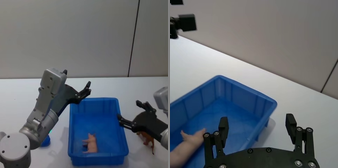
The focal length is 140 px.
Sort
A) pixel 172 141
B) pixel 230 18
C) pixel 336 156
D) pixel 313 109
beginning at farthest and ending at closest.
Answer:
pixel 230 18, pixel 313 109, pixel 336 156, pixel 172 141

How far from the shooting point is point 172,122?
0.279 meters

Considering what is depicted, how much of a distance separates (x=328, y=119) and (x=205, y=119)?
32.8 centimetres

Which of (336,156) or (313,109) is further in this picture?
(313,109)

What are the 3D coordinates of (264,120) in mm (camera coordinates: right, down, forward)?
(21, 71, 269)

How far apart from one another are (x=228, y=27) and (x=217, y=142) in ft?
1.693

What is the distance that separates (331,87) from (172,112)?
458 millimetres

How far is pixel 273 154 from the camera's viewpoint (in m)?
0.106

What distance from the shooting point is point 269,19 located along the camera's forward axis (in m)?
0.460

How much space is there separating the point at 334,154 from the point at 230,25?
0.535 m

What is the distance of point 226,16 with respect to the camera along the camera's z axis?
1.772ft

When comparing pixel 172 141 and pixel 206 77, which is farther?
pixel 206 77

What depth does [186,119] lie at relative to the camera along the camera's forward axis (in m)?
0.309

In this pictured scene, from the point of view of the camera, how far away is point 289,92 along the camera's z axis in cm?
45.5

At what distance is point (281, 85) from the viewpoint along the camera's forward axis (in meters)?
0.484

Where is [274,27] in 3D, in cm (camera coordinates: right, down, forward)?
(7.0, -19.0, 46.4)

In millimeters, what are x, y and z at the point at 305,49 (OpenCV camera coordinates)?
(166, -112, 443)

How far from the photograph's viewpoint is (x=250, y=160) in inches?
4.04

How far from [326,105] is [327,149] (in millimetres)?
154

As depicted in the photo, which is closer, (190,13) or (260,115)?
(260,115)

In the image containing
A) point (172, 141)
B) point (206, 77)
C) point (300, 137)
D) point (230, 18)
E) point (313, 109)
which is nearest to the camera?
point (300, 137)

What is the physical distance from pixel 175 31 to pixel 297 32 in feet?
1.211

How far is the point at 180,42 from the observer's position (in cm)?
65.2
